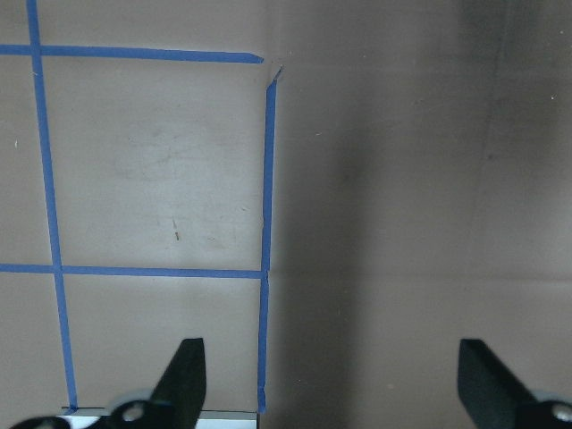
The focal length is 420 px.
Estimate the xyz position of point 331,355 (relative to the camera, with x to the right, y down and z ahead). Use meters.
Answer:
(0.046, 0.173, 0.513)

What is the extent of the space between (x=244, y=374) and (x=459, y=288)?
28.2 cm

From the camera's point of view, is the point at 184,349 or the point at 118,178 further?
the point at 118,178

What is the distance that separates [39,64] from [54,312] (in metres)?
0.274

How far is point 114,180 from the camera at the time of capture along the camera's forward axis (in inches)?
17.61

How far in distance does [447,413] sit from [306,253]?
0.292 m

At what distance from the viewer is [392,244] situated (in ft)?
1.570

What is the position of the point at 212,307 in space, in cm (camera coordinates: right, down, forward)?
(-9.5, 10.9, 48.9)

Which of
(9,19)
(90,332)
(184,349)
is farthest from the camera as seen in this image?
(90,332)

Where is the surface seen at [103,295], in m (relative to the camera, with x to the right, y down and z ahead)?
(-0.219, 0.094, 0.481)

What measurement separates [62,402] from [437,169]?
0.533m

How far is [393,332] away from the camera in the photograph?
1.668 ft

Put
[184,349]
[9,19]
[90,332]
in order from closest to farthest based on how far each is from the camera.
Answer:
[184,349], [9,19], [90,332]

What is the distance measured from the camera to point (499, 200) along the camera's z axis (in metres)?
0.471

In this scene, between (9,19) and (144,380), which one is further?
(144,380)

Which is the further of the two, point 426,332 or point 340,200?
point 426,332

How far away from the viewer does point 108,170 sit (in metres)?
0.444

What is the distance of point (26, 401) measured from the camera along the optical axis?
0.516 metres

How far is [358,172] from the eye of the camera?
17.95 inches

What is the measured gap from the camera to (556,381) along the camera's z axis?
0.538 metres

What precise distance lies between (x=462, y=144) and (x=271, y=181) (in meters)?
0.211

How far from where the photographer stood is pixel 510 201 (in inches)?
18.59

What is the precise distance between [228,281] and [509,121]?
35.7 cm
